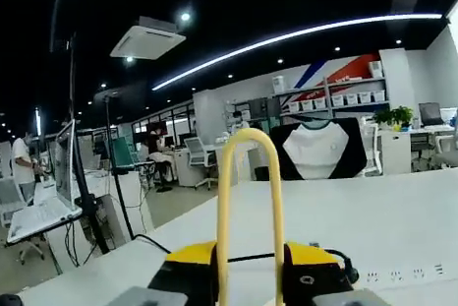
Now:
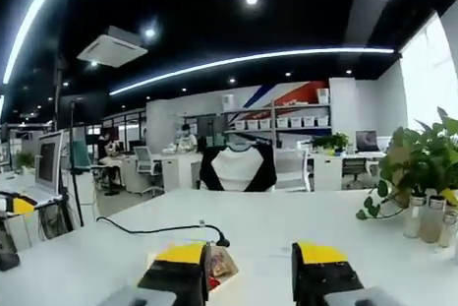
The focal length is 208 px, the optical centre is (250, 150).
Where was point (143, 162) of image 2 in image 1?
[196, 154]
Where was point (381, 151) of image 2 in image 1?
[447, 123]
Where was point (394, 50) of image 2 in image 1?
[442, 15]
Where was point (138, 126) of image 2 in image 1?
[186, 119]
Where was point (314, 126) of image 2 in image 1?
[371, 102]
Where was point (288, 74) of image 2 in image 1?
[337, 49]
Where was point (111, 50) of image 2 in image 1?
[146, 42]
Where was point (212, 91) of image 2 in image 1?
[260, 74]
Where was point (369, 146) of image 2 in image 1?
[432, 119]
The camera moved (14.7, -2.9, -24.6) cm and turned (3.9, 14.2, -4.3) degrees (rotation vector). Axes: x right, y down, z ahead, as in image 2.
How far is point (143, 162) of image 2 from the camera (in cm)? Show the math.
Same point in image 1: (196, 154)
Lens distortion: too large to triangulate
Depth by eye ≈ 353.1 cm
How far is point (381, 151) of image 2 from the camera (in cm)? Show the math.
Same point in image 1: (447, 123)
Lens distortion: too large to triangulate
Depth by eye ≈ 270.2 cm
